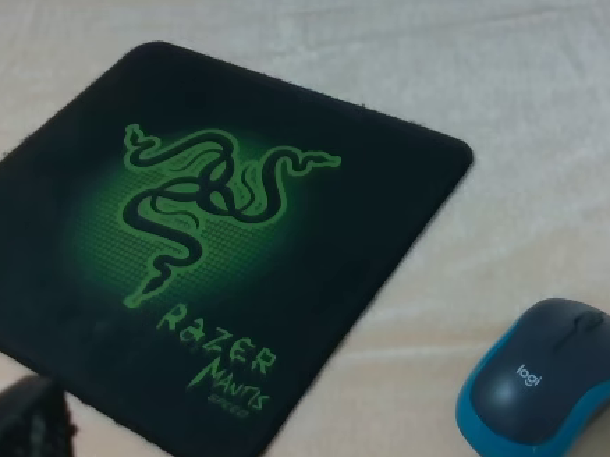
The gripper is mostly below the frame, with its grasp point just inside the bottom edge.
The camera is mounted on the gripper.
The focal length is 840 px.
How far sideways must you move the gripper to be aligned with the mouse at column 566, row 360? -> right: 0.087 m
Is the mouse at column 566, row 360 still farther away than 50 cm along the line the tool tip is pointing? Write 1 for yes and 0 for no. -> 0
